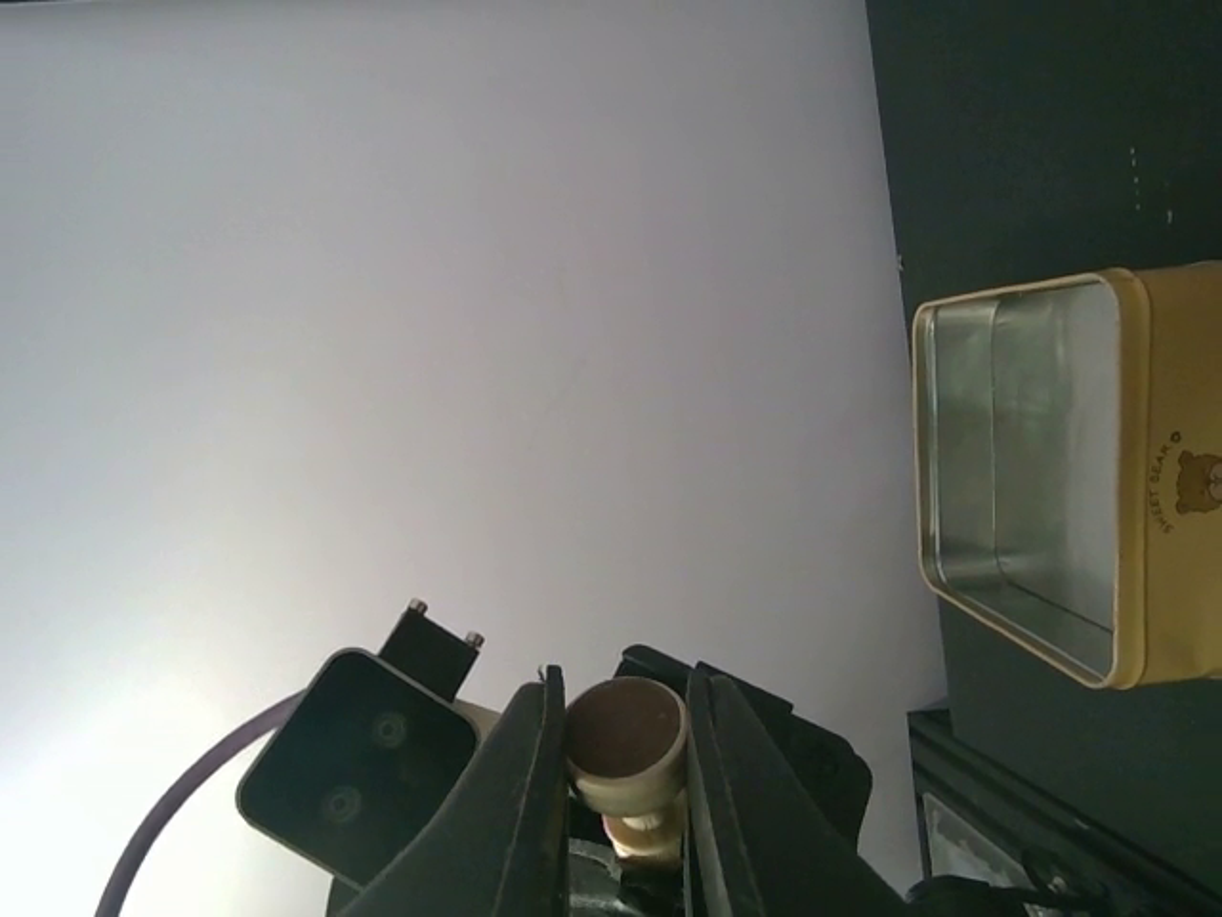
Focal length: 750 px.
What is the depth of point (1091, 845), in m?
0.421
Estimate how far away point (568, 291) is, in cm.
68.4
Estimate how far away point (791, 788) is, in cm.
6.4
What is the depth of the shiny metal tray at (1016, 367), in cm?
43.8
